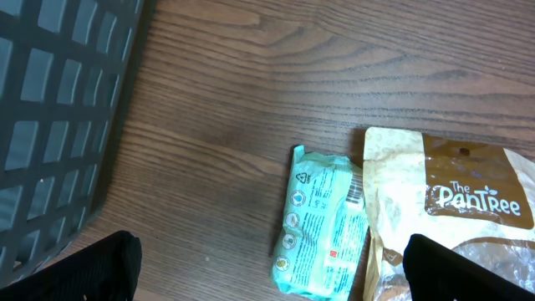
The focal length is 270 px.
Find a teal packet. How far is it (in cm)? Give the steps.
Pixel: (320, 243)
Edge pixels: (284, 218), (364, 233)
Span in the image = √((364 − 284)² + (233 − 218)²) = 81 px
Physical span ≈ 6.9 cm
Depth = focal length × physical span ÷ span in the image = 270 × 6.9 ÷ 81 = 23.0 cm
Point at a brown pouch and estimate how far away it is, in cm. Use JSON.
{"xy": [450, 188], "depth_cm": 19.7}
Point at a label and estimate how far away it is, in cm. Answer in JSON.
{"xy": [474, 187], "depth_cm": 19.6}
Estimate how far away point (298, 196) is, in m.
0.23
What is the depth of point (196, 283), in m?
0.27
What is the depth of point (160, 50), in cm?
25.0
